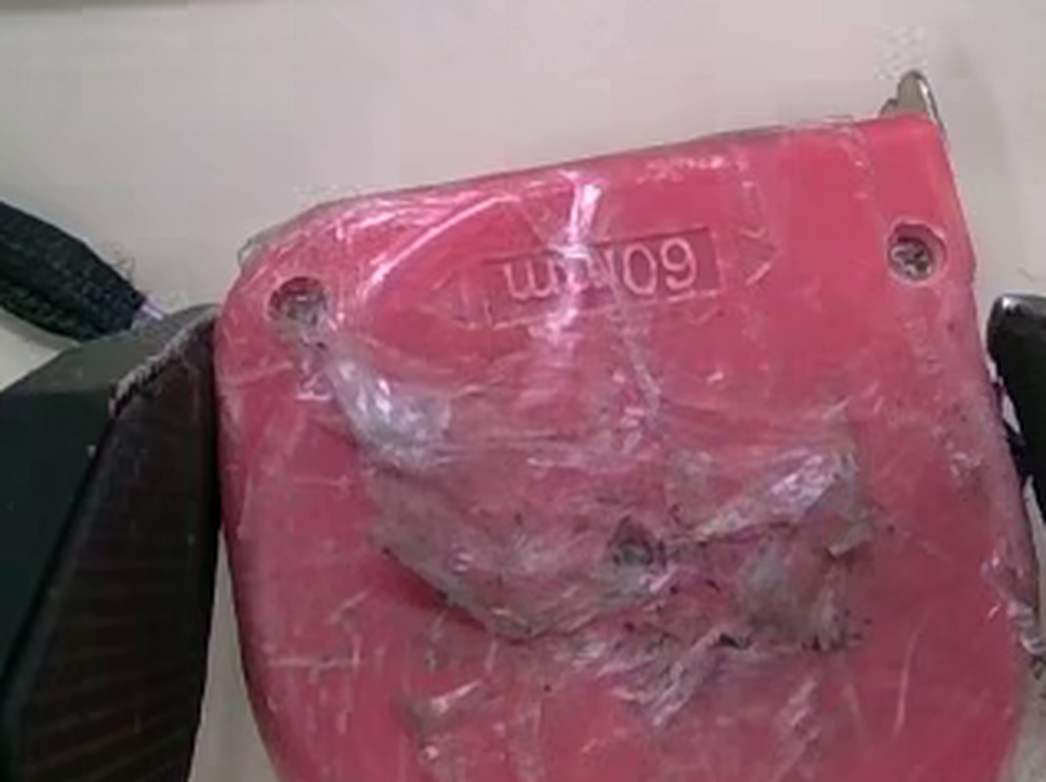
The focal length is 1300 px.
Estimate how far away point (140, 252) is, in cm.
10.7
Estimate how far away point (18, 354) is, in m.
0.10
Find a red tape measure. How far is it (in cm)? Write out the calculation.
Location: (638, 572)
Opposite edges: (242, 639), (1021, 496)
Size in pixels = √((1021 − 242)² + (639 − 496)²) = 792 px
Real size ≈ 5.5 cm
Depth = focal length × real size / size in pixels = 1300 × 5.5 / 792 = 9.0 cm
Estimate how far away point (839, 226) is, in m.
0.09
